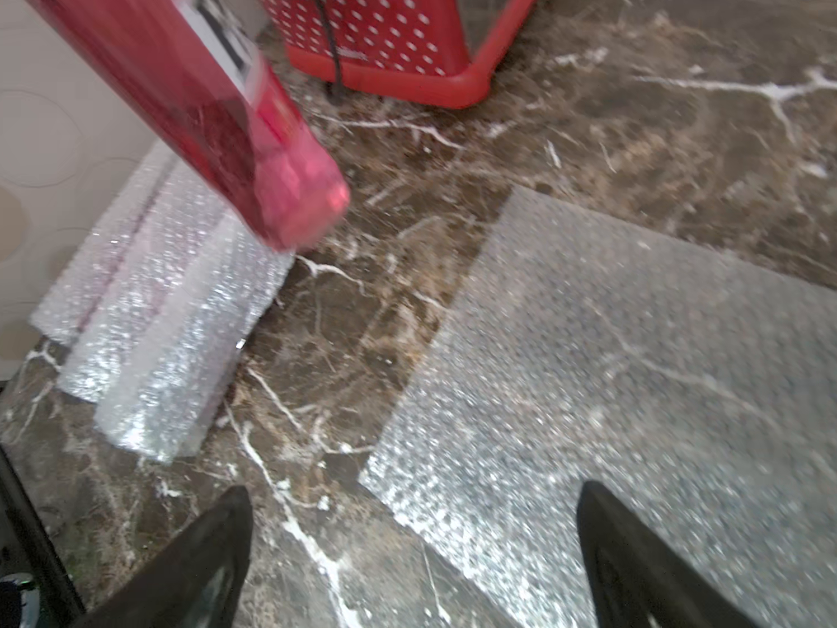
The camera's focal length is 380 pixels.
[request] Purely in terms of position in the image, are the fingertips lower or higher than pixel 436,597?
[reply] higher
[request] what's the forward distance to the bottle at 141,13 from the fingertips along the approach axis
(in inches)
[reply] 3.3 inches
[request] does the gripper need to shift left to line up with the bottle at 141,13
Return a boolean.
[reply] true
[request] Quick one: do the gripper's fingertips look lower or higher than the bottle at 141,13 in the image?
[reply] lower
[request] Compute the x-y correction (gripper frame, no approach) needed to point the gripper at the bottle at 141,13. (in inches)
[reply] 3.5 inches left, 4.3 inches up
